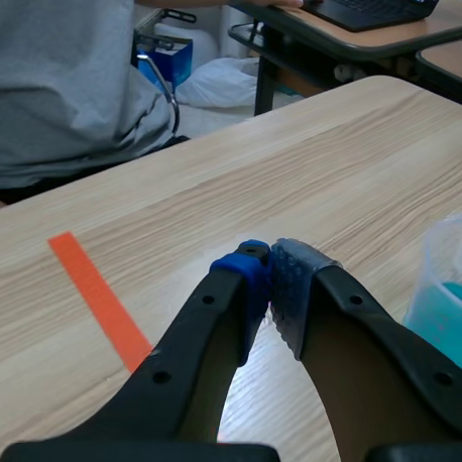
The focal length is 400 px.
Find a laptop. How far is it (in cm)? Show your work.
Position in the image: (353, 10)
Edge pixels: (307, 11), (432, 11)
Size in the image = 432 − 307 = 125 px
Physical size ≈ 26.2 cm
Depth = focal length × physical size ÷ size in the image = 400 × 26.2 ÷ 125 = 83.8 cm
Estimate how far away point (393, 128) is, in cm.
48.7
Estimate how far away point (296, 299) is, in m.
0.100
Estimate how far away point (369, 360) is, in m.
0.072
